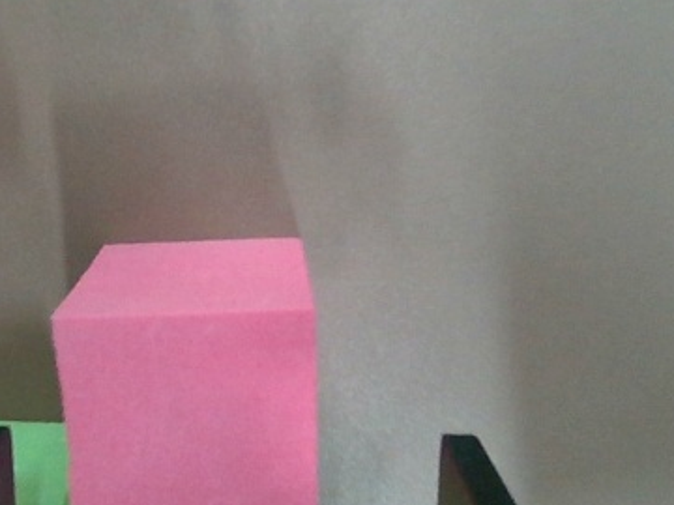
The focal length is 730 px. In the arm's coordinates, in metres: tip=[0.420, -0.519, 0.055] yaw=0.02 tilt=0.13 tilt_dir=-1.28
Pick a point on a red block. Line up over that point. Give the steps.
Red block: pixel (191, 384)
Where the gripper would land: (228, 457)
Offset right in the image ~ -0.008 m
Offset up in the image ~ 0.019 m
Image right, in the arm's axes = (cos(yaw), sin(yaw)) = (cos(0.02), sin(0.02)) = (1.000, 0.020)
Image up, in the arm's axes = (-sin(yaw), cos(yaw)) = (-0.020, 1.000)
Move = offset right * image right + offset up * image up = -0.008 * (1.000, 0.020) + 0.019 * (-0.020, 1.000) = (-0.008, 0.019) m
Goal = tip + move = (0.420, -0.519) + (-0.008, 0.019) = (0.412, -0.500) m
Length of the move = sqrt((-0.008)**2 + 0.019**2) = 0.021 m
Already lined up (within 0.02 m)? 0.021 >= 0.02, so no
